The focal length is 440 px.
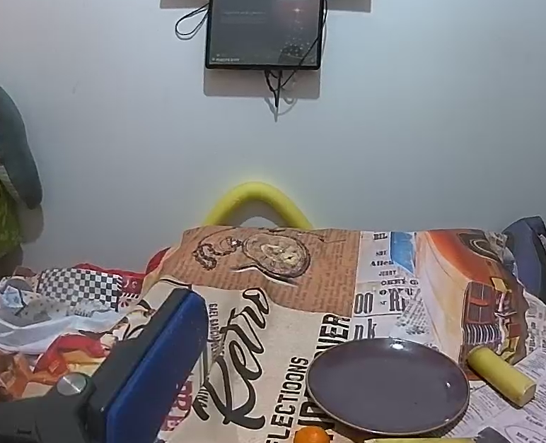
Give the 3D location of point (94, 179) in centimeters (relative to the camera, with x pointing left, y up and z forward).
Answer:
(69.5, 13.9, 157.1)

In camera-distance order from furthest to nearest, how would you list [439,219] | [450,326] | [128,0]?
1. [439,219]
2. [128,0]
3. [450,326]

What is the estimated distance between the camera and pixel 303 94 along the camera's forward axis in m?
1.488

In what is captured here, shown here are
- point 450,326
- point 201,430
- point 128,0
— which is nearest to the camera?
point 201,430

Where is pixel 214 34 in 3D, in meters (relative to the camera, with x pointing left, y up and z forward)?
(0.218, 0.604, 1.347)

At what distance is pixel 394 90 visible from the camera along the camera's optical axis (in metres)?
1.484

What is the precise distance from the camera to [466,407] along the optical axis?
430mm

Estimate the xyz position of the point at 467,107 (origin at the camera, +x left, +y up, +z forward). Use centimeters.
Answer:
(-73.3, 43.7, 150.3)

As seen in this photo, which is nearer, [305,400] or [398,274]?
[305,400]

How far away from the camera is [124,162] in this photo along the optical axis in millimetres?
1553

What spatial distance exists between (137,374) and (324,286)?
26.65 inches

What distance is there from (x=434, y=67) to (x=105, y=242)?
4.711ft

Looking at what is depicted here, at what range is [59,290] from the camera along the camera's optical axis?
0.963 metres

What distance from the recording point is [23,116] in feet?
4.873

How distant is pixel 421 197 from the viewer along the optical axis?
1.616 meters

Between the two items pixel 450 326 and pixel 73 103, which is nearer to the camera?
pixel 450 326

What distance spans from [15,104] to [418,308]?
1.610 metres

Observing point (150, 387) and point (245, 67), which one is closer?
point (150, 387)

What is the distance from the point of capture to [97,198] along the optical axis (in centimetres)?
159.4

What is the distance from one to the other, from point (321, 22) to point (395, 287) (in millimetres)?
994

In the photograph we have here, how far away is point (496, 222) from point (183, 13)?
58.98 inches

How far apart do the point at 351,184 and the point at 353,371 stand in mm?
1134

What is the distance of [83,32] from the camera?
1.401 m
